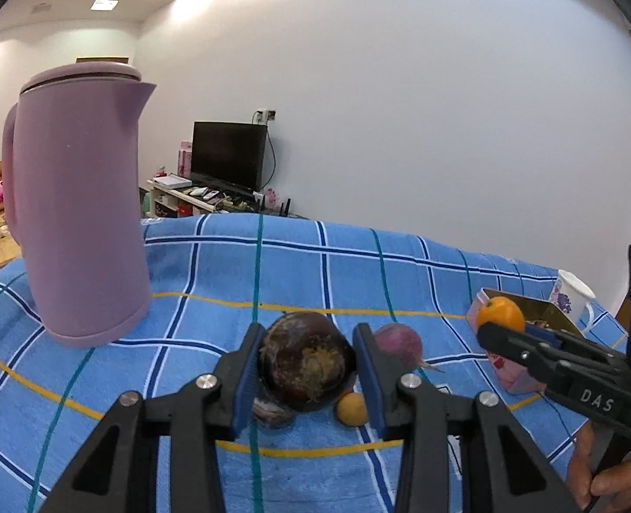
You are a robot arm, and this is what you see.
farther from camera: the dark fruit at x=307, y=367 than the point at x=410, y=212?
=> No
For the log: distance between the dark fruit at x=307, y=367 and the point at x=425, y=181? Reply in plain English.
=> 1.366 metres or so.
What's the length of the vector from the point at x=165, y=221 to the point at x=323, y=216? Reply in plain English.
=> 1.352 metres or so.
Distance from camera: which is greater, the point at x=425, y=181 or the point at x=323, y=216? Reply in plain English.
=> It would be the point at x=323, y=216.
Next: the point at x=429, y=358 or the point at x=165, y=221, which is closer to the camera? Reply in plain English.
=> Looks like the point at x=429, y=358.
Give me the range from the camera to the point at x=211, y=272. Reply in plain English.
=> It's 0.287 metres away.
